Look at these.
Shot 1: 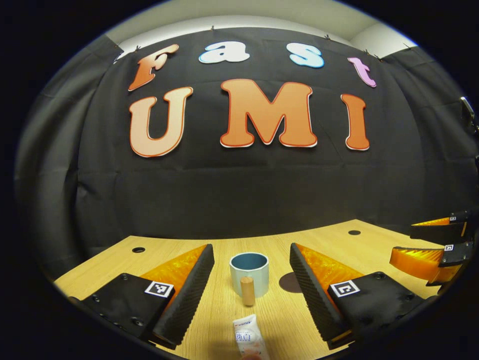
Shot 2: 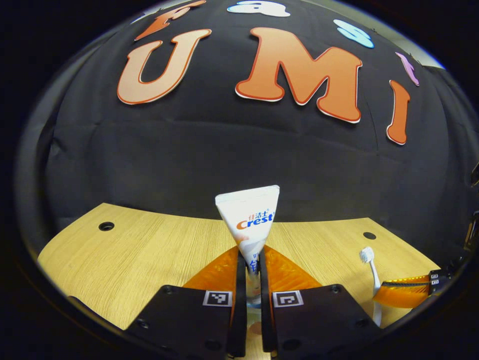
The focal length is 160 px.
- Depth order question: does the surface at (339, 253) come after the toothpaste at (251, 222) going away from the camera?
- Yes.
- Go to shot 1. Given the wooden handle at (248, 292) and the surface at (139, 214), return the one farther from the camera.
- The surface at (139, 214).
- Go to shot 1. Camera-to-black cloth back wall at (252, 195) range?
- Roughly 61.9 centimetres.
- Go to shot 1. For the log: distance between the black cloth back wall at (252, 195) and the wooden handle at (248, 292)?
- Roughly 43.3 centimetres.
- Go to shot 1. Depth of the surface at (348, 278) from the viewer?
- Roughly 6.1 centimetres.
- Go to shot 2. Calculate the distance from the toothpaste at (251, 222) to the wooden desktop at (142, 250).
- Roughly 33.9 centimetres.
